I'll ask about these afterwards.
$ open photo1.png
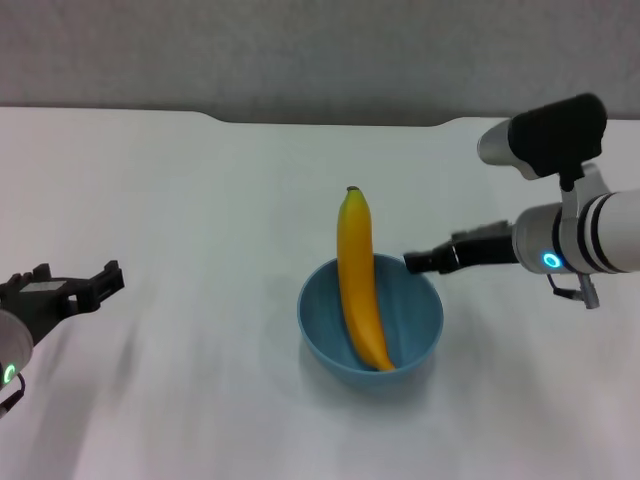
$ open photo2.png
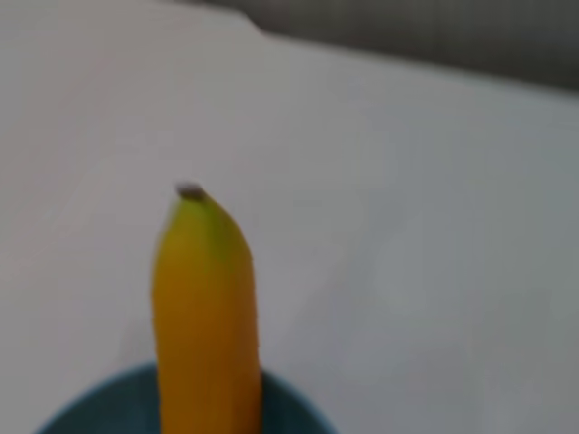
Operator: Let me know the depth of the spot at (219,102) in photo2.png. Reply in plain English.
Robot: 48.1 cm from the camera.
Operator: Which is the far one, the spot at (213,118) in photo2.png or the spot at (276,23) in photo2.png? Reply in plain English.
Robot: The spot at (276,23) in photo2.png is more distant.
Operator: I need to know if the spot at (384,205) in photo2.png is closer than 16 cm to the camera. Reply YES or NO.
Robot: NO
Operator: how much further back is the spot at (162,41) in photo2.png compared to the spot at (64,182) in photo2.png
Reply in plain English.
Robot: My estimate is 14.1 cm.
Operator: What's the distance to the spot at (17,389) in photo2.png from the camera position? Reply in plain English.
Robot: Maybe 30.5 cm.
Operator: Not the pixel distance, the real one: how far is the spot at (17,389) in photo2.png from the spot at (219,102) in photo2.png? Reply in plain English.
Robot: Just about 27.7 cm.
